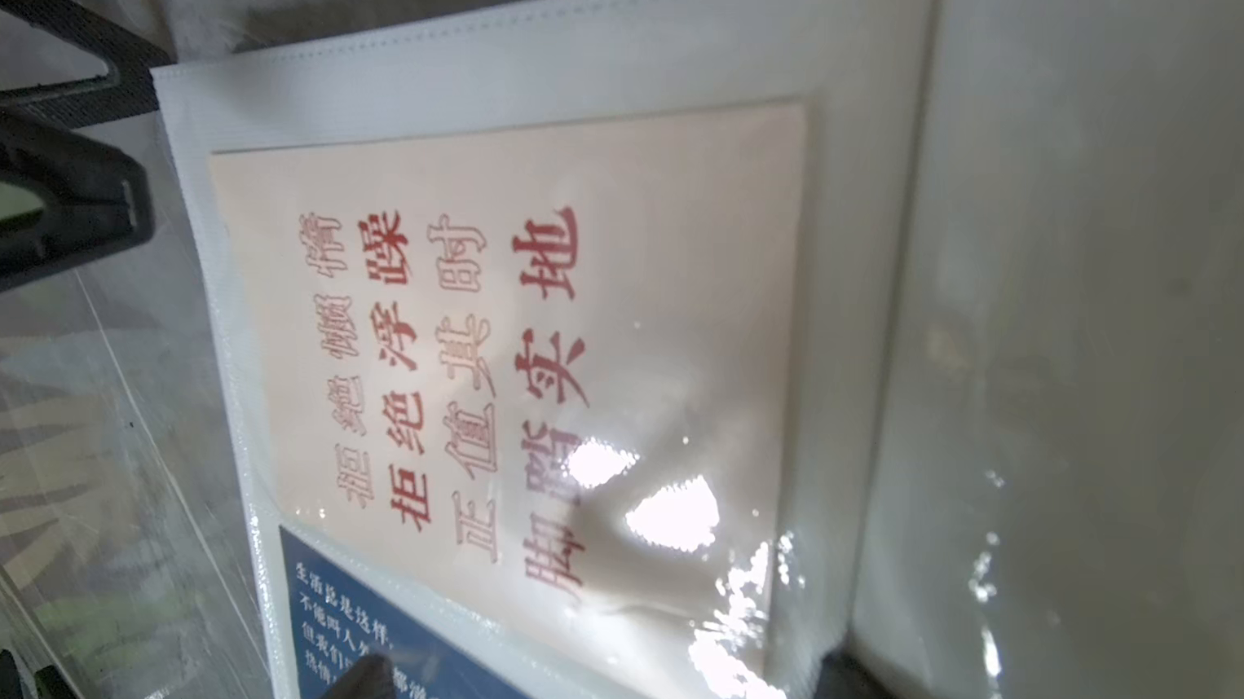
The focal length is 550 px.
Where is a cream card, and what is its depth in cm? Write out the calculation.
Location: (519, 302)
Edge pixels: (507, 131), (553, 647)
Apparent size = √((553 − 507)² + (647 − 131)²) = 518 px
Actual size ≈ 8.8 cm
Distance = focal length × actual size ÷ apparent size = 550 × 8.8 ÷ 518 = 9.3 cm
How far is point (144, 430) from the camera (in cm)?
19.5
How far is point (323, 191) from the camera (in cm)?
10.7
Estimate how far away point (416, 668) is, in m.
0.135
